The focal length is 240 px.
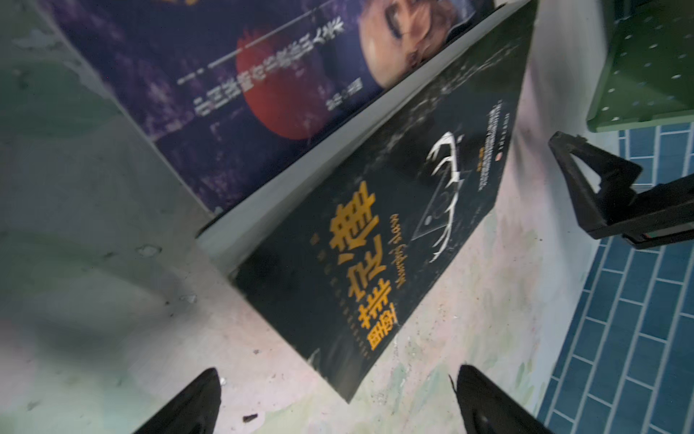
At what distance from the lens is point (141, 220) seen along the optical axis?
99 millimetres

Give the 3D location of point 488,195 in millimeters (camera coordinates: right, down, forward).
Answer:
(128, -30, 208)

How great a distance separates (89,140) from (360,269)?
0.373ft

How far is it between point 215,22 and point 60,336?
120mm

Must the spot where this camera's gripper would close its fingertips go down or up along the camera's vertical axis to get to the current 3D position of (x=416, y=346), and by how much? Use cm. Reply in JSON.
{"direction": "down", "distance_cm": 4.7}

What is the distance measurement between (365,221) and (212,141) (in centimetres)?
6.2

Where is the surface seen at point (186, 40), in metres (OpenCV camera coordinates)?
(-0.046, -0.054, 0.073)

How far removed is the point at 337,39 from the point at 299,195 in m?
0.069

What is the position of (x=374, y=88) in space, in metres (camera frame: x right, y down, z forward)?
(0.017, -0.064, 0.116)

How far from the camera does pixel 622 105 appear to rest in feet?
1.186

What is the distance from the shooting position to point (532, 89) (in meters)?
0.268

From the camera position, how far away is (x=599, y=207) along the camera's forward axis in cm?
19.5

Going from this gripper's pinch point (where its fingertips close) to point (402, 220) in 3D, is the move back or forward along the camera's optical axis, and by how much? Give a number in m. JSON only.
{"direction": "forward", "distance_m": 0.030}

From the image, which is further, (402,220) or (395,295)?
(395,295)

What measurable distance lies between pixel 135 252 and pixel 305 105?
0.089 m

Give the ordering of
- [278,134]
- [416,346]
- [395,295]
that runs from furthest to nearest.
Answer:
1. [416,346]
2. [395,295]
3. [278,134]

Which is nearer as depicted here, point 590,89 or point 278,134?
point 278,134

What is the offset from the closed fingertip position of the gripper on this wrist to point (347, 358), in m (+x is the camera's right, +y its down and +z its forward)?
(0.004, 0.014, 0.038)

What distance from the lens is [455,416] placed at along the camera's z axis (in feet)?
0.953

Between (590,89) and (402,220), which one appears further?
(590,89)

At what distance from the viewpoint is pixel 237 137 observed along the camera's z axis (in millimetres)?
87

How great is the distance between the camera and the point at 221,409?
131mm

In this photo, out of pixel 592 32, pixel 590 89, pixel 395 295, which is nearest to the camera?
pixel 395 295

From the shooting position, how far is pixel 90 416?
100 mm

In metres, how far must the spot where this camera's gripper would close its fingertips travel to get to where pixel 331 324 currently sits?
0.018

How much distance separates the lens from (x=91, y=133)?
88 mm

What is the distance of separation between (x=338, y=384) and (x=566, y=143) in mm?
251
